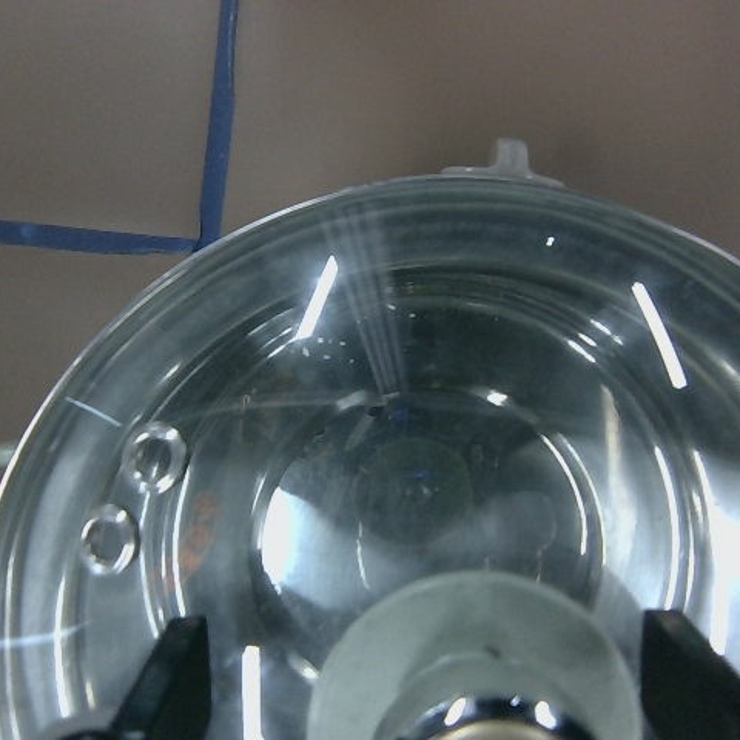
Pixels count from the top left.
how far to the lid near x=487, y=387 from the fingertips
A: 251 mm
B: 124 mm
B: 124 mm
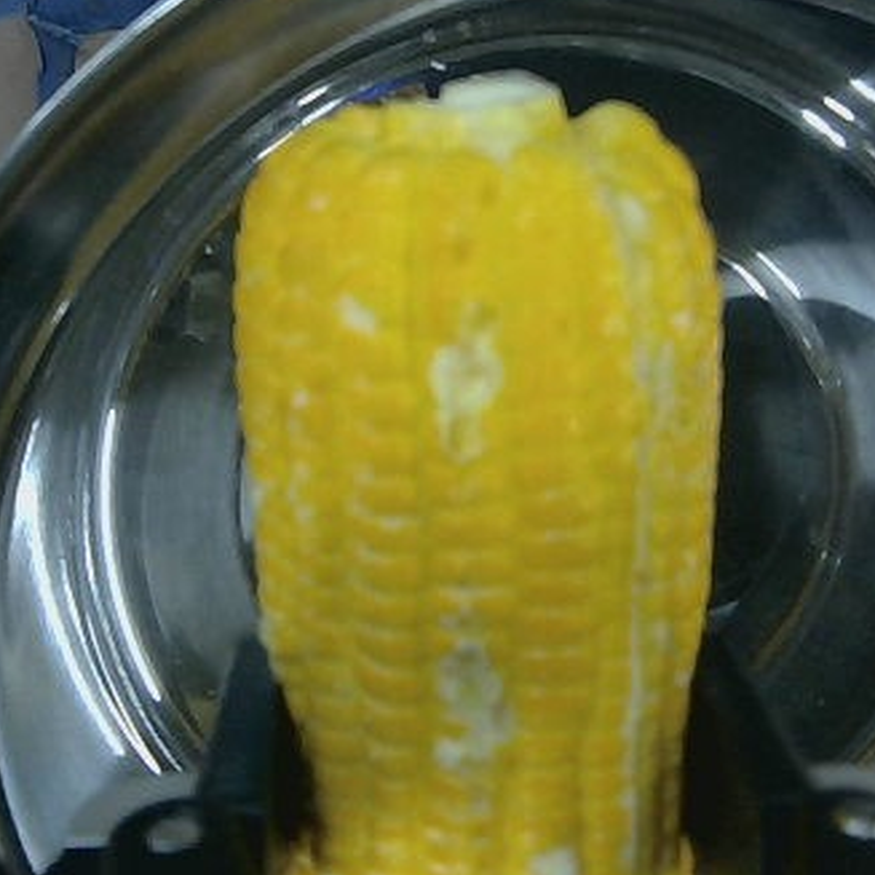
how far to the corn from the fingertips
A: 25 mm
B: 46 mm
B: 46 mm
